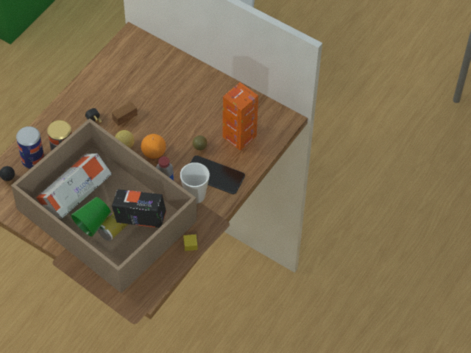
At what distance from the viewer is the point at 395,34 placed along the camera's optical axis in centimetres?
507.0

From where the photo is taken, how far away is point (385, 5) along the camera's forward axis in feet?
16.912

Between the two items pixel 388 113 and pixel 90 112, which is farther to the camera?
pixel 388 113

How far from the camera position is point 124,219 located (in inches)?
134.22

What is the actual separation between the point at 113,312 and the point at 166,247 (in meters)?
0.982

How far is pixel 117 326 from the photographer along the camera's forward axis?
432.4 centimetres

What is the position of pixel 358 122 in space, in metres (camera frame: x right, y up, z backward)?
(0.468, 0.206, -4.822)

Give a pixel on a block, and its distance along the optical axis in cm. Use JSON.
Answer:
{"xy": [190, 242], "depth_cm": 343.7}

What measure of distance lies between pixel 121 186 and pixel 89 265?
0.272 meters

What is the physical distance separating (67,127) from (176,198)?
0.366 m

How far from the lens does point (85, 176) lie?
3478mm

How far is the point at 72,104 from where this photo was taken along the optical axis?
372.2cm

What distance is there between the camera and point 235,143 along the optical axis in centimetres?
363.0

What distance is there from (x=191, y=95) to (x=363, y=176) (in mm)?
1140

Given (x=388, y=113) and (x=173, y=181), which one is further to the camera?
(x=388, y=113)

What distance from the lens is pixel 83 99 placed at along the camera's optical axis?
12.248 feet

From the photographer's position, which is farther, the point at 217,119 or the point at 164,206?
the point at 217,119

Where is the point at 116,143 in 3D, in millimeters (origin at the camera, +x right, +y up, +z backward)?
(-328, 92, -3505)
